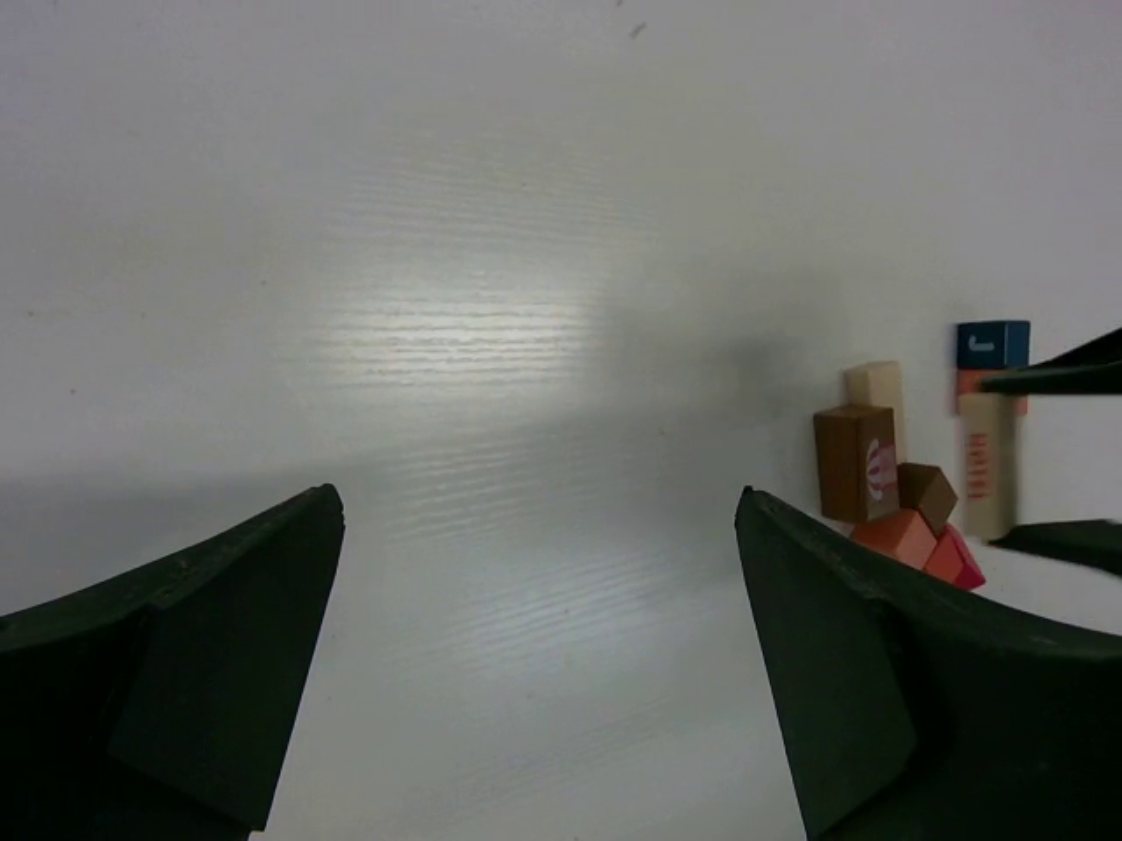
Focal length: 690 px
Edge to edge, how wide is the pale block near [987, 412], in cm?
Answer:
Approximately 2.0 centimeters.
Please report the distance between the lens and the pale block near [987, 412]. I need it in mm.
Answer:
274 millimeters.
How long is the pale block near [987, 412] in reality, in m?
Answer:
Approximately 0.059 meters.
